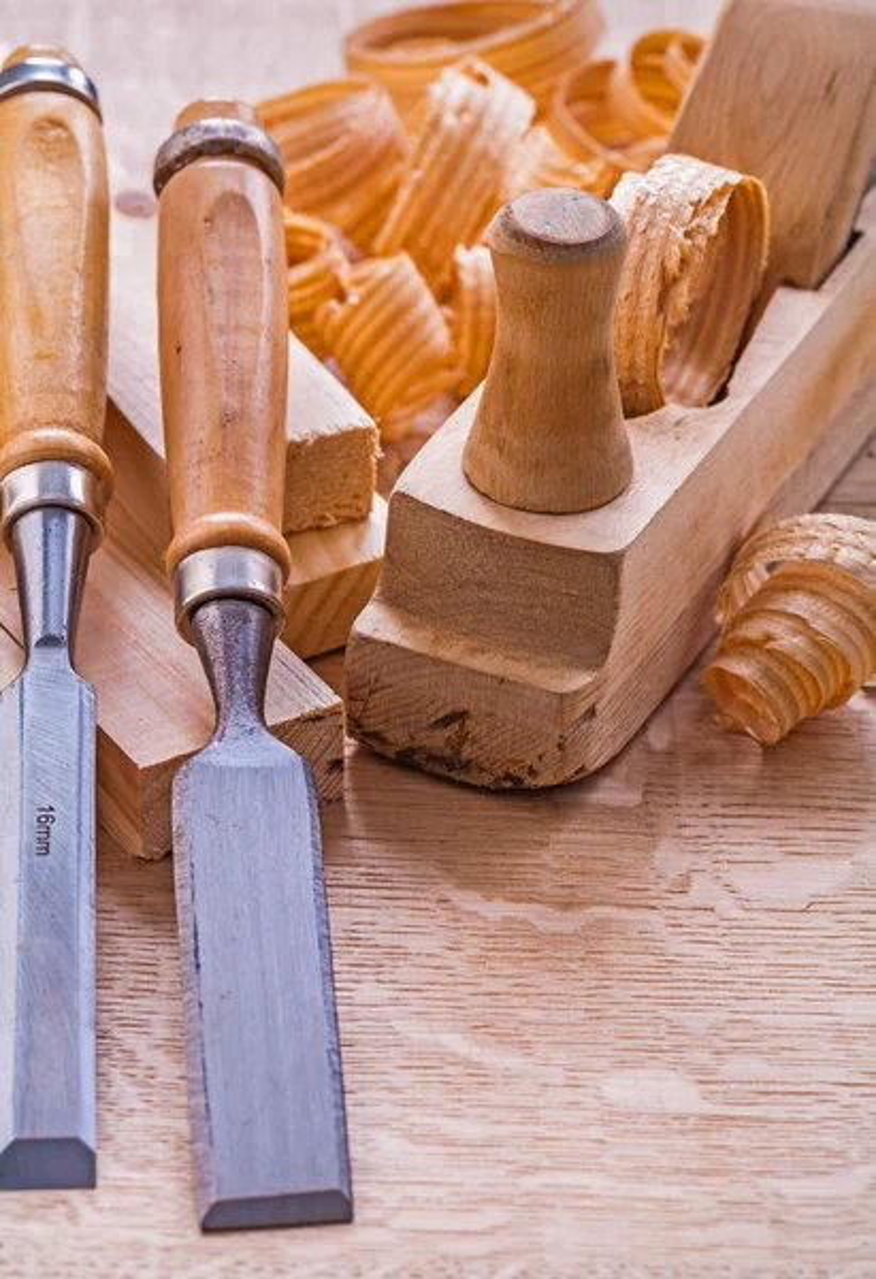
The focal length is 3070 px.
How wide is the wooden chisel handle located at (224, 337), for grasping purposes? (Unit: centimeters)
2.7 cm

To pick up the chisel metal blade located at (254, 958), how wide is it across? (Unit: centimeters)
2.7 cm

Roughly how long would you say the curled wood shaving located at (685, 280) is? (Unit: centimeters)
5.5 cm

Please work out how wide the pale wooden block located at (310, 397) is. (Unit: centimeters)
4.0 cm

